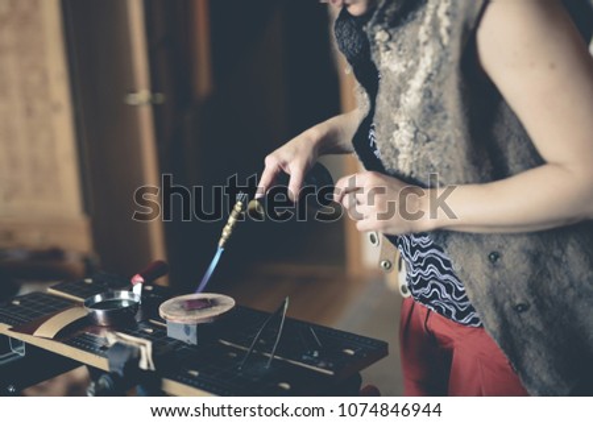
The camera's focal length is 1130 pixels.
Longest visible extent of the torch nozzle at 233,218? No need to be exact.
8 cm.
